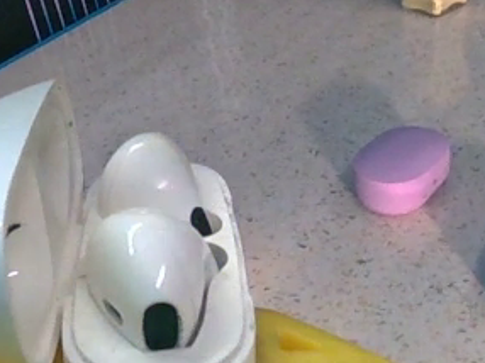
Input: Tell me which way the pink case seen at x=404, y=168 should move sideways to be centred in the frame.
Output: left
Input: With fingers that open to 10 cm, is the pink case seen at x=404, y=168 too wide for the gripper to close around it? Write 1 for yes and 0 for no.
Output: 0
